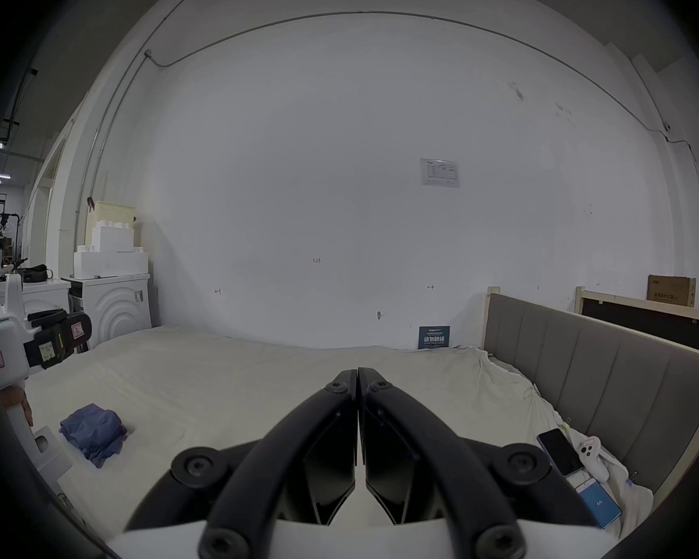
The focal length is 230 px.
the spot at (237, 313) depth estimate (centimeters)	126.6
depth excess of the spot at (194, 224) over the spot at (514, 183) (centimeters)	20.2
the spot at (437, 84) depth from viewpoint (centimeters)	104.8
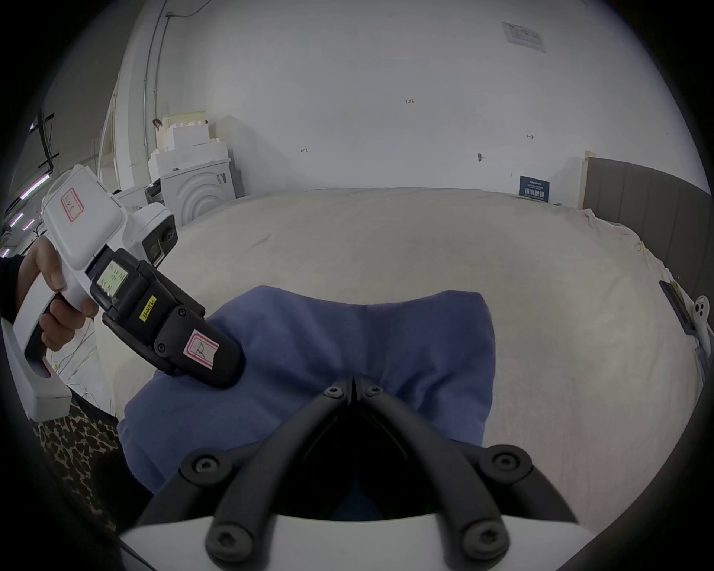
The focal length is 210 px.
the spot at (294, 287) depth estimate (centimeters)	25.2
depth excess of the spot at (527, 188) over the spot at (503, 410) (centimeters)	64.9
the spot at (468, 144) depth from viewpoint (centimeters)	77.7
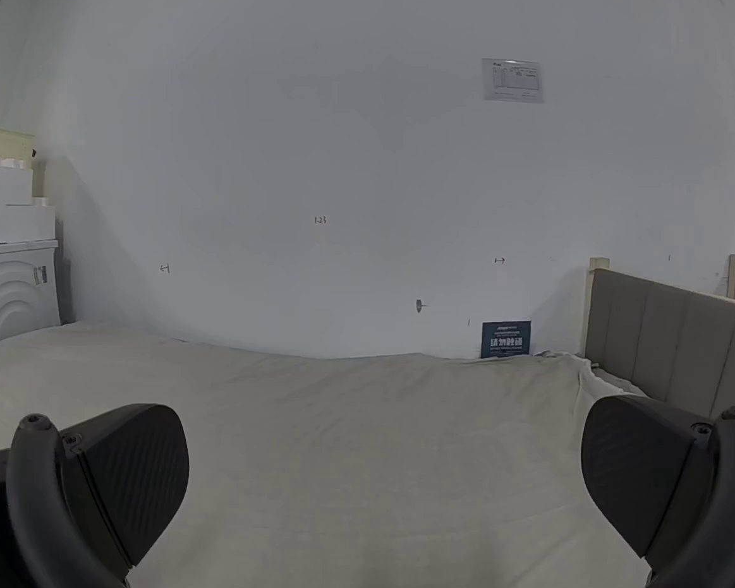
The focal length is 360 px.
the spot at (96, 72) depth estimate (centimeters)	116.3
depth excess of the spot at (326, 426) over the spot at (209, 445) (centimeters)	11.5
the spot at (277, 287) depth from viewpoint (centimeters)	124.4
